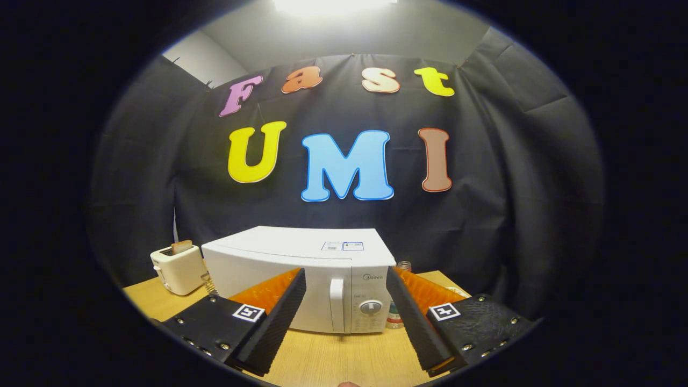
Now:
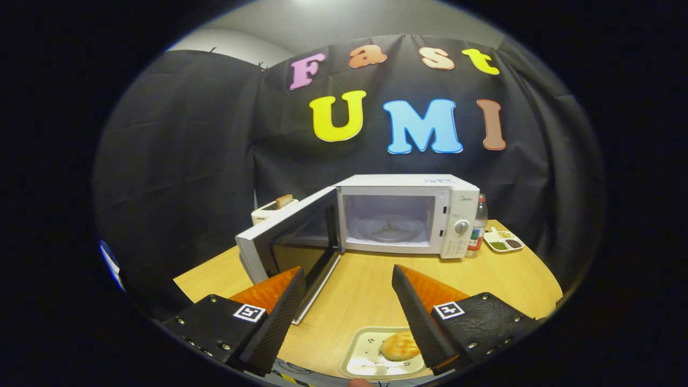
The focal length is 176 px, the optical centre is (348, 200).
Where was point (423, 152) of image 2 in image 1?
[343, 200]
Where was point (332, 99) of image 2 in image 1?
[251, 130]
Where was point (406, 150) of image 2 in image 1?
[322, 197]
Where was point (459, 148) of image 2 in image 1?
[389, 193]
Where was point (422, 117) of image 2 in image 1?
[346, 155]
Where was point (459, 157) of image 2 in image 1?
[391, 202]
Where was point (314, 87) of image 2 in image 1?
[240, 115]
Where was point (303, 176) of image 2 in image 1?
[216, 218]
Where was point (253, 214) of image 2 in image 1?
[152, 255]
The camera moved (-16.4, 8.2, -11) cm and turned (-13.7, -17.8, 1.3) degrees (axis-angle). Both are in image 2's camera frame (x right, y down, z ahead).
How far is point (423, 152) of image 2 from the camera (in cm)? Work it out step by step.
Match in image 1: (343, 200)
Lens distortion: too large to triangulate
Estimated depth ~ 72.2 cm
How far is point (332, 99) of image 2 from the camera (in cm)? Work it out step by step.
Match in image 1: (251, 130)
Lens distortion: too large to triangulate
Estimated depth ~ 79.4 cm
